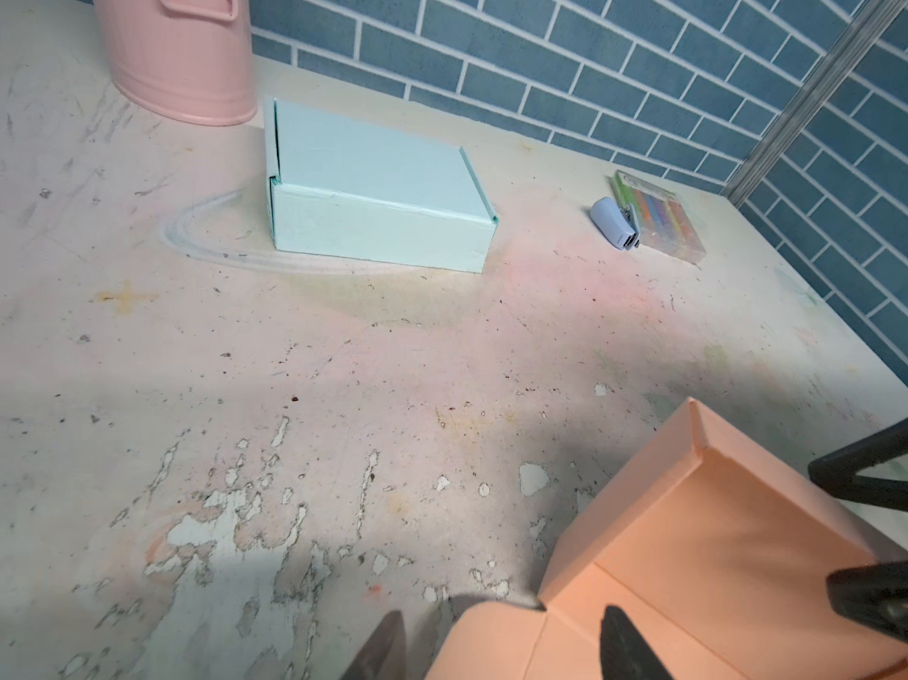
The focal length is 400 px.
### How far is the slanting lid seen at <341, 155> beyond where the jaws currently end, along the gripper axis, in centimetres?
Roughly 25.8 cm.

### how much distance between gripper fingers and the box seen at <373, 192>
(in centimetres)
The fingertips are 26.1 cm from the box seen at <373, 192>.

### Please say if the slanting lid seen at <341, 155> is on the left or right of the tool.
left

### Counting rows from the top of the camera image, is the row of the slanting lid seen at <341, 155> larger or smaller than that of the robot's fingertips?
The row number is smaller for the slanting lid seen at <341, 155>.

